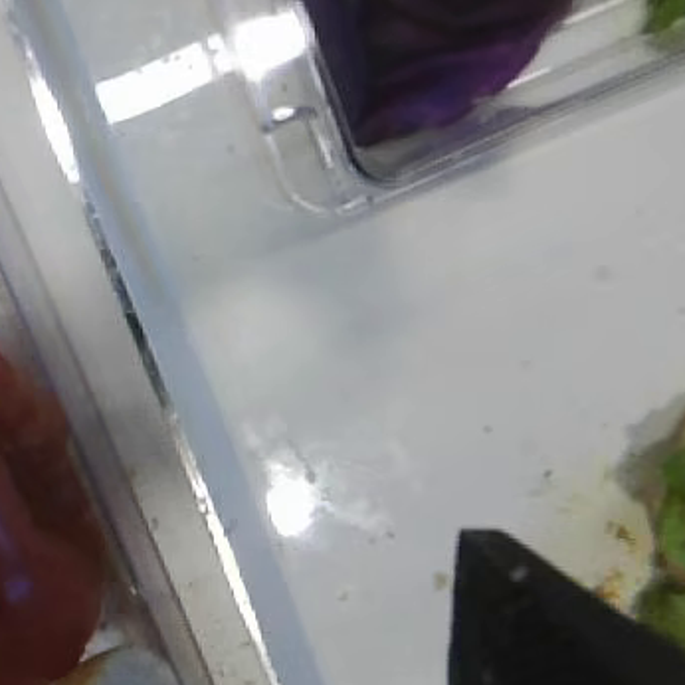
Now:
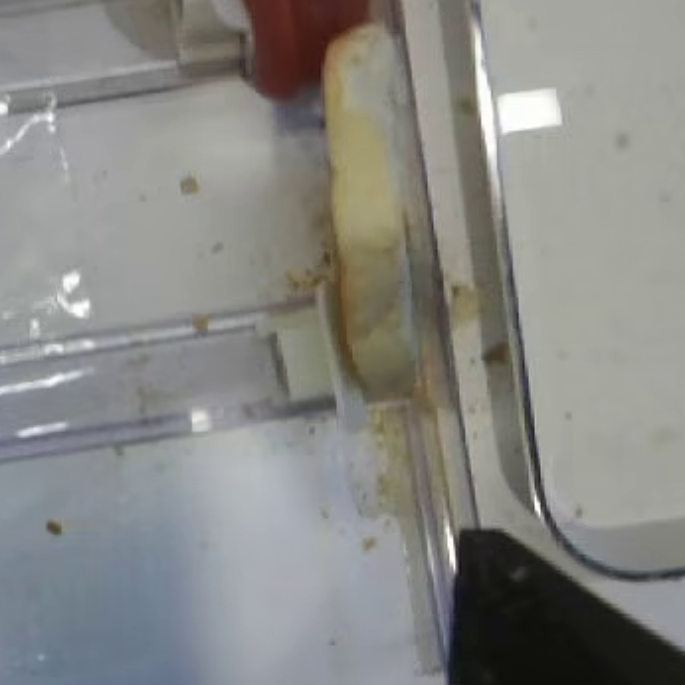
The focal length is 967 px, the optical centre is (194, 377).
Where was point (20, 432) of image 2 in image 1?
out of view
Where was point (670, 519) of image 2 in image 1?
out of view
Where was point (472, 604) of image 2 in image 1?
on the gripper
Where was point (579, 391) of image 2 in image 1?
out of view
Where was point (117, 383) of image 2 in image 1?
out of view
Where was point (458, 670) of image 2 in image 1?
on the gripper
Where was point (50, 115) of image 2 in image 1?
out of view
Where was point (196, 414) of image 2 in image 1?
out of view
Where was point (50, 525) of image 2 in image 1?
out of view
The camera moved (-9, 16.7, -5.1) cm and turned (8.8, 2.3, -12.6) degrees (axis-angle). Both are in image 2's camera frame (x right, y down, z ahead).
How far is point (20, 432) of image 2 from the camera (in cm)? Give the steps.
Match in image 1: out of view, so can't triangulate
Depth by eye ≈ 28.7 cm
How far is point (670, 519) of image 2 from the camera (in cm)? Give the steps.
Match in image 1: out of view, so can't triangulate
Depth by eye ≈ 29.0 cm
